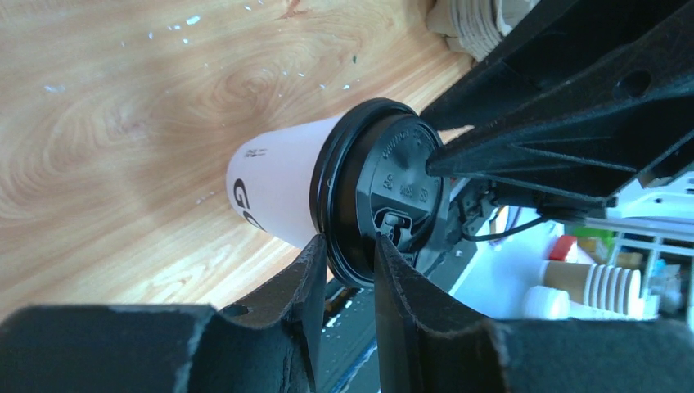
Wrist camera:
The arm's lateral step to align the jaws with the cup near (326, 176) is 0.4 inches to the left.
The sideways correction needed to align the end effector with the black lid is 0.4 inches to the right.
Along the gripper's pointing direction, the cup near (326, 176) lies ahead of the fingertips by 0.7 inches.
